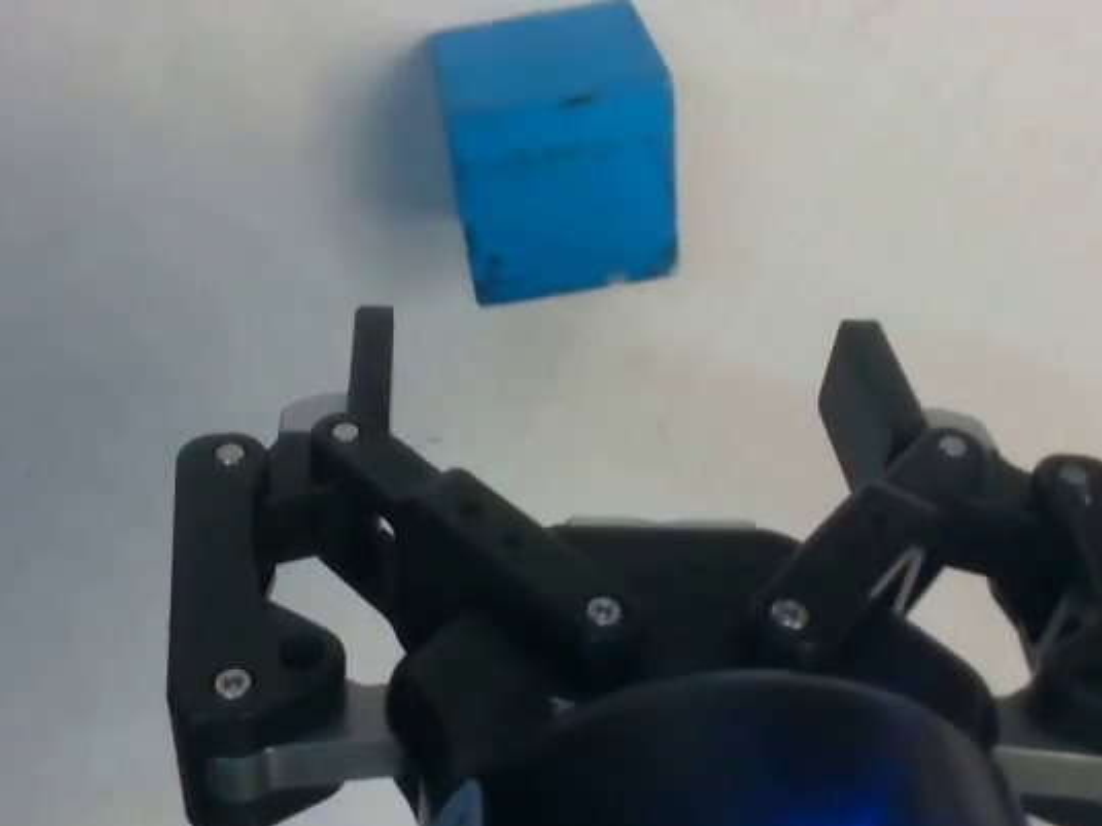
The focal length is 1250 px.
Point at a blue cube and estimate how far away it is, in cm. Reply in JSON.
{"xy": [557, 151], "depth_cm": 27.9}
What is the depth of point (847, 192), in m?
0.35
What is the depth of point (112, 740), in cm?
46.9
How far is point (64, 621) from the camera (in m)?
0.43
